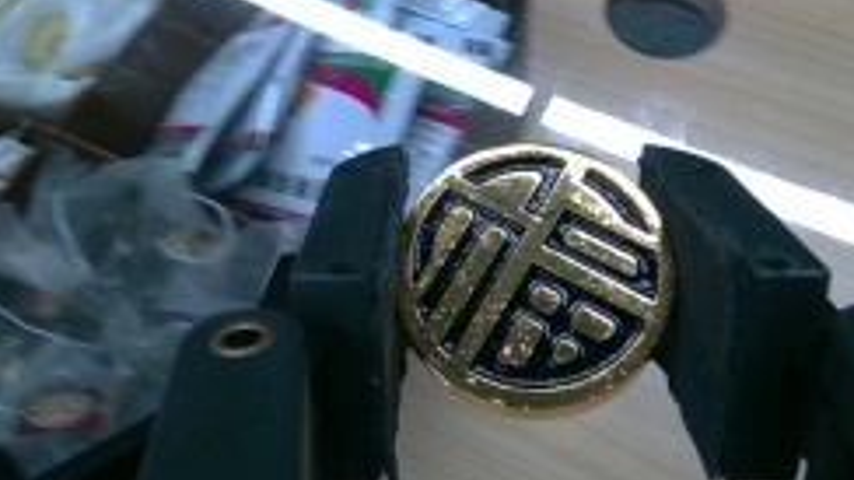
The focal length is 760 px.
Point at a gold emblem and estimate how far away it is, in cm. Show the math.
Position in the image: (537, 271)
Edge pixels: (409, 218), (657, 342)
Apparent size = sqrt((657 - 409)^2 + (342 - 218)^2) = 277 px
True size ≈ 3.0 cm
Depth = focal length * true size / apparent size = 760 * 3.0 / 277 = 8.2 cm
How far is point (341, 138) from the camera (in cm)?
24.5
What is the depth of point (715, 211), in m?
0.079
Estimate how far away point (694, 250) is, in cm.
7.8
